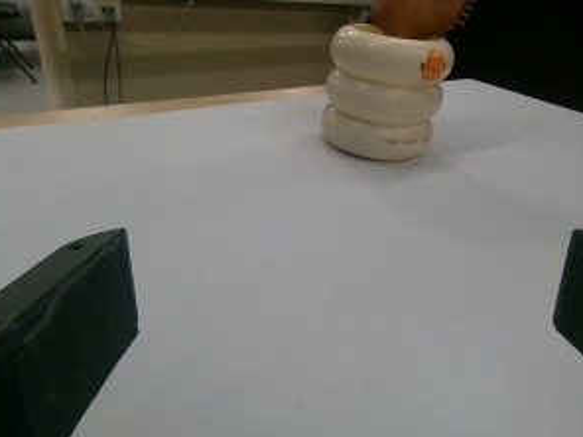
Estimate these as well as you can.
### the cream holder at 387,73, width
About 9.8 centimeters across.

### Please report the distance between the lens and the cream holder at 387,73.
The cream holder at 387,73 sits about 33.0 centimeters away.

